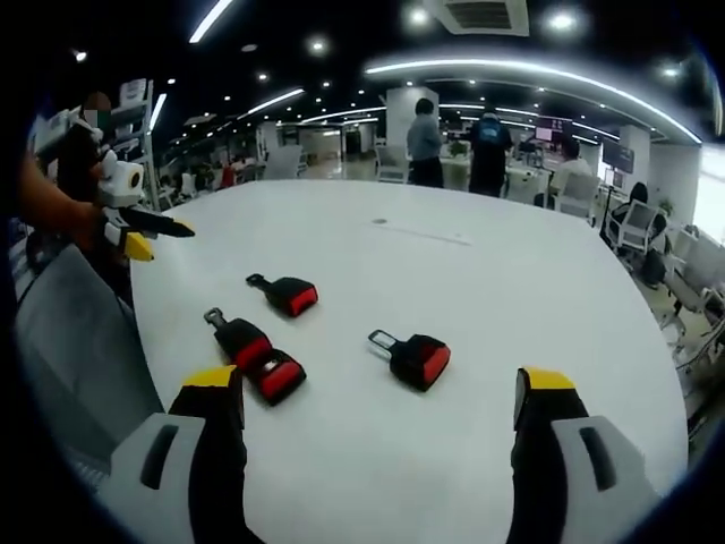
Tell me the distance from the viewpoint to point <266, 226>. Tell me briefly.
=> The distance from the camera to point <266, 226> is 27.7 inches.
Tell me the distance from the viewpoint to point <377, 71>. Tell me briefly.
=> The distance from the camera to point <377, 71> is 168.3 inches.
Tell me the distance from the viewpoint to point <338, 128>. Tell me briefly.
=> The distance from the camera to point <338, 128> is 226.9 inches.
